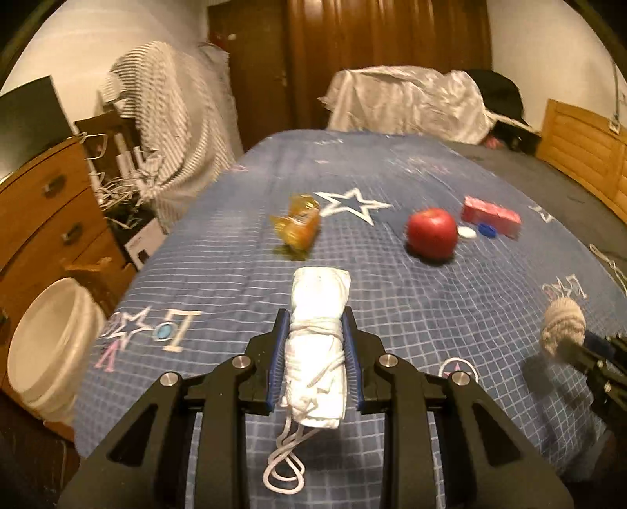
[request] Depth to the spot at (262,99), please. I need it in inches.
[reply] About 83.3 in.
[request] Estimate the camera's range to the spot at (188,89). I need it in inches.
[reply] About 42.6 in.
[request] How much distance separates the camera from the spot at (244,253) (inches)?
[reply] About 12.9 in.
